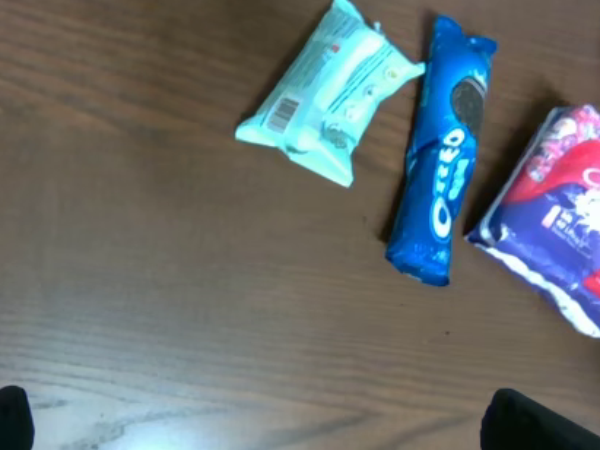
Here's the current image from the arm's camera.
- the purple package left/right from fingers (cm): 22.8 to the right
- lateral correction for the barcoded blue packet seen at (349, 69): right
- left/right shift for the barcode seen at (278, 120) (cm): 1.5 to the right
- sensor-to-barcoded blue packet seen at (349, 69) distance (cm): 31.4
